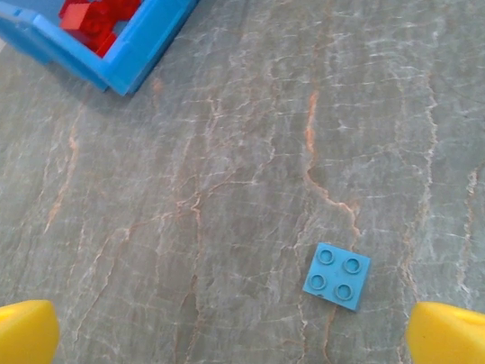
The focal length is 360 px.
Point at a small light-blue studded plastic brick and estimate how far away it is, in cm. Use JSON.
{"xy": [337, 271], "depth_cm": 21.1}
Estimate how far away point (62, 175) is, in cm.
37.2
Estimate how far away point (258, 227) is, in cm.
26.2
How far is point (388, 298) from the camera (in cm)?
21.2
